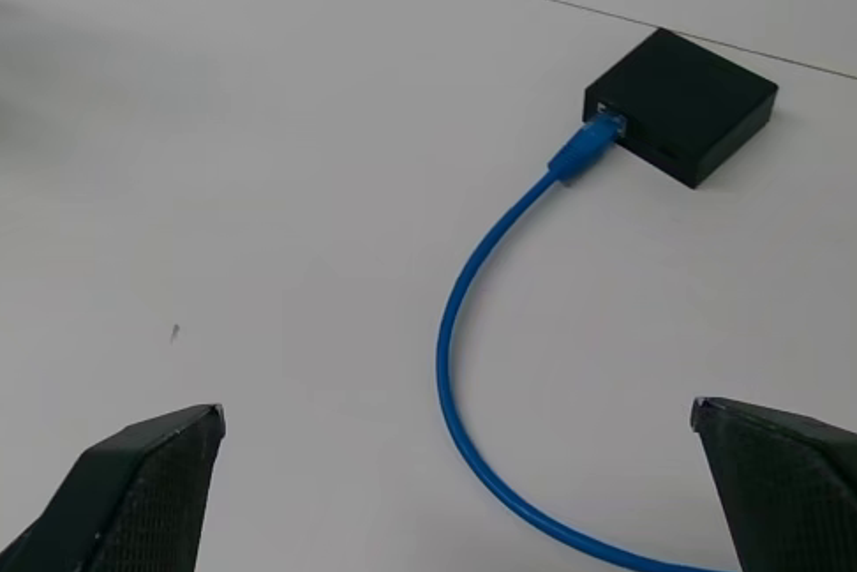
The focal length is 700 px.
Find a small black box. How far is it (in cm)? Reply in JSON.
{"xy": [690, 106], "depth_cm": 25.9}
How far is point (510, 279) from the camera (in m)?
0.256
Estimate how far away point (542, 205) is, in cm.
27.0
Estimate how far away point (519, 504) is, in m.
0.202
